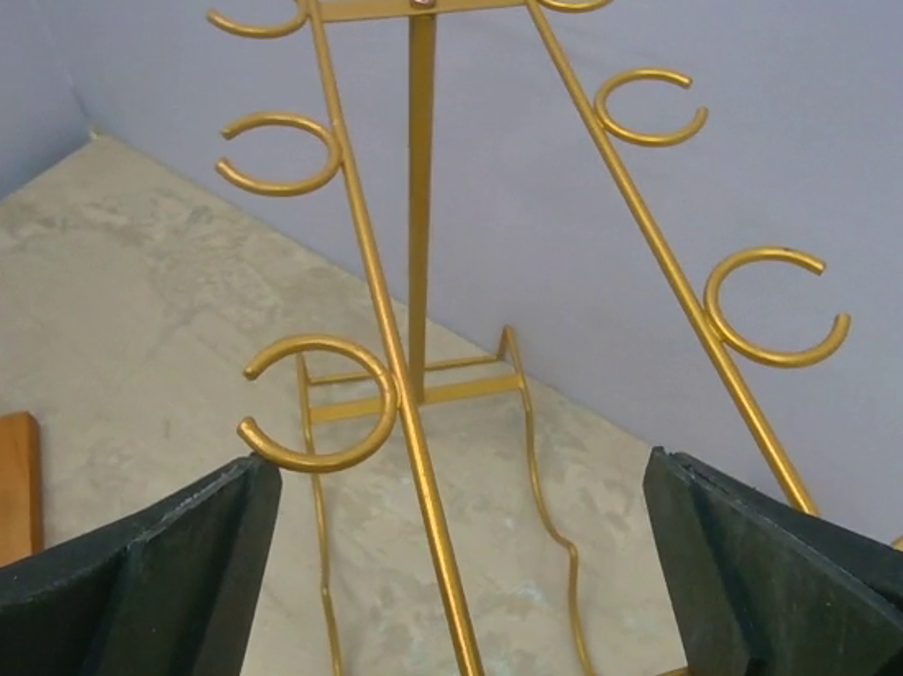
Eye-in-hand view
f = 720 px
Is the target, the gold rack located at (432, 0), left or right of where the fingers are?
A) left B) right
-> A) left
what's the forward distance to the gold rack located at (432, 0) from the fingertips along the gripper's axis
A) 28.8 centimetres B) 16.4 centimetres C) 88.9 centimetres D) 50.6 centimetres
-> B) 16.4 centimetres
